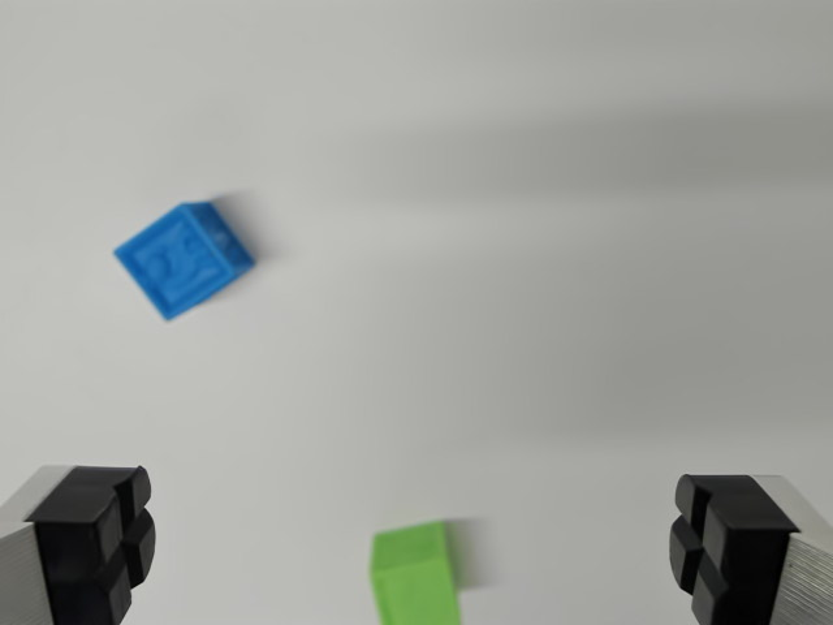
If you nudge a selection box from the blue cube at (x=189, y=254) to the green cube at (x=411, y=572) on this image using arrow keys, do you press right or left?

Right.

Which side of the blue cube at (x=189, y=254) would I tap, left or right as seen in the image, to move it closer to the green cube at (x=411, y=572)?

Left.

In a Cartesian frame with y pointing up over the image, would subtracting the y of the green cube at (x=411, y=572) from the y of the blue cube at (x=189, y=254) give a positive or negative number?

Positive.

